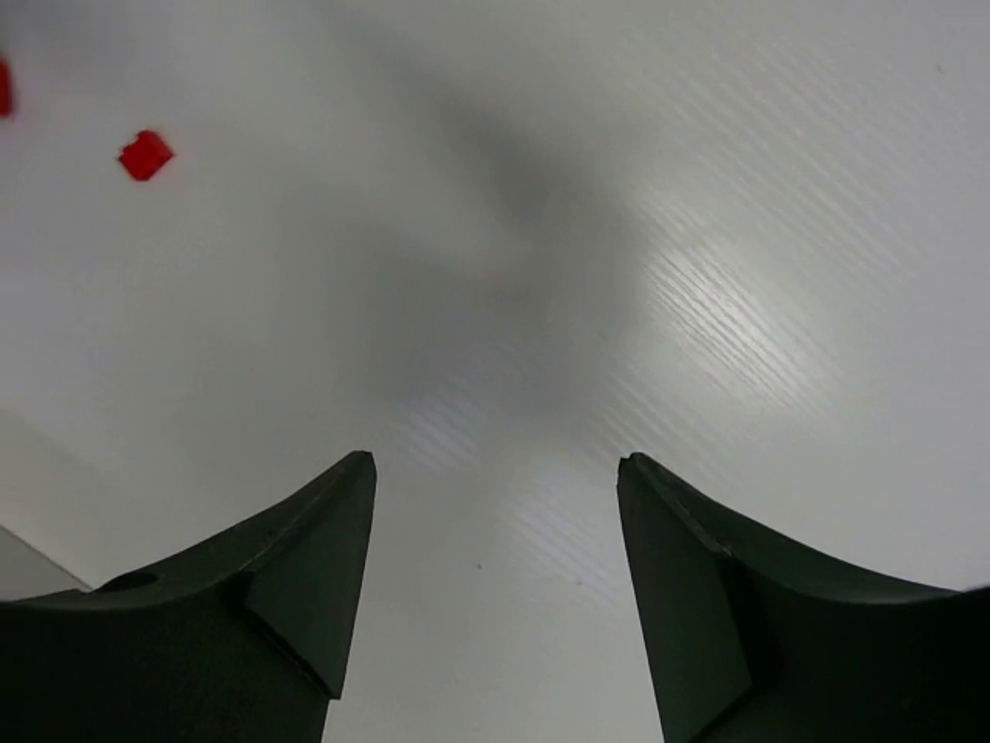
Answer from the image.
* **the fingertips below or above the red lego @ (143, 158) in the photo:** below
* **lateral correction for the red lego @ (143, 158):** left
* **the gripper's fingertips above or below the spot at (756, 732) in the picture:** above
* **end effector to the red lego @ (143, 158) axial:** 12.2cm
